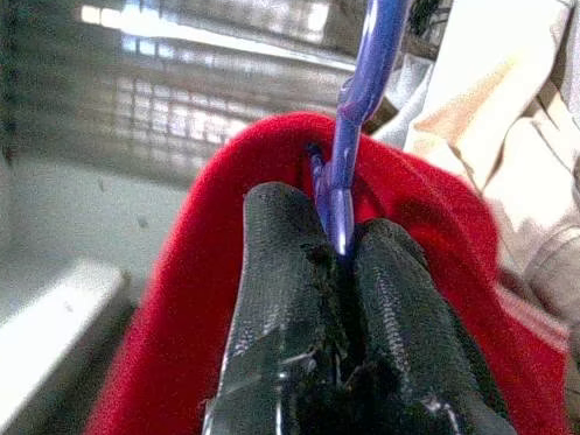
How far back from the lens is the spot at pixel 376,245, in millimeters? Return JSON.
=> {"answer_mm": 79}
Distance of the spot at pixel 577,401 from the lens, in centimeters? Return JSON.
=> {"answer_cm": 19.0}
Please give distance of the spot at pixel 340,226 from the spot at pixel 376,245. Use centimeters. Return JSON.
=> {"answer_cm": 1.2}
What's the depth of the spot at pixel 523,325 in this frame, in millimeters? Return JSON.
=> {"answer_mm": 196}
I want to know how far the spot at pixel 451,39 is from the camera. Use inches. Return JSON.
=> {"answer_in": 22.5}
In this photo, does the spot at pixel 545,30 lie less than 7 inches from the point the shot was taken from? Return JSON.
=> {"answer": false}
